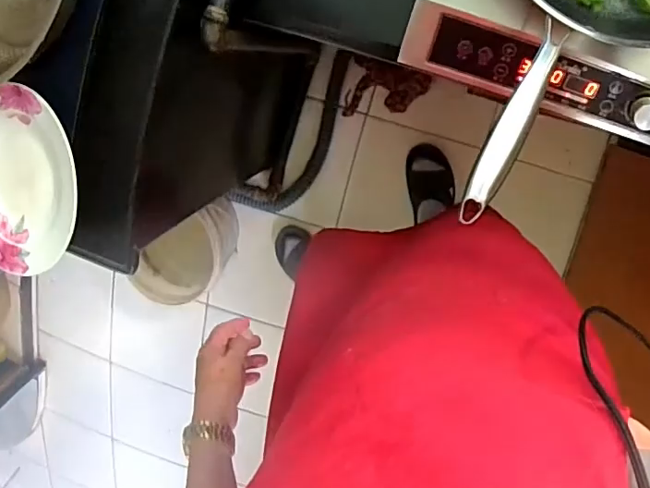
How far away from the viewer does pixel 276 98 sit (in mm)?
1309

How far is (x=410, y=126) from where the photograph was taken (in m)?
1.339

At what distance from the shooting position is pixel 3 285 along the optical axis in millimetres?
1581

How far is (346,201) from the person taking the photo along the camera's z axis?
140.7 centimetres

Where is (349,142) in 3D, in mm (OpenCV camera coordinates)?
(58, -245, 1384)

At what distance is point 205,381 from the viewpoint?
630mm

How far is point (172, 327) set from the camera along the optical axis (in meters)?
1.599

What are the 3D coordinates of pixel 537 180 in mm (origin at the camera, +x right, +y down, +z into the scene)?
(486, -144, 1231)

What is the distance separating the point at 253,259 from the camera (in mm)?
1458

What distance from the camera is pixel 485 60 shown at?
0.574 metres

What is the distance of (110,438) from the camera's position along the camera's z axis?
175.3cm

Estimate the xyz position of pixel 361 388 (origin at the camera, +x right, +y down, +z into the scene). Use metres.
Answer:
(0.021, 0.096, 0.374)
